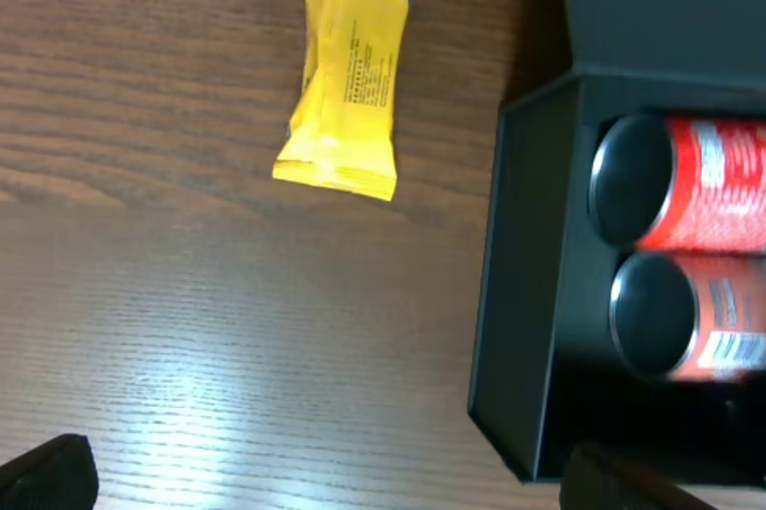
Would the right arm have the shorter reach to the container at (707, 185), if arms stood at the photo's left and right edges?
yes
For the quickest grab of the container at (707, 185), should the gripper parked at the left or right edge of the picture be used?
right
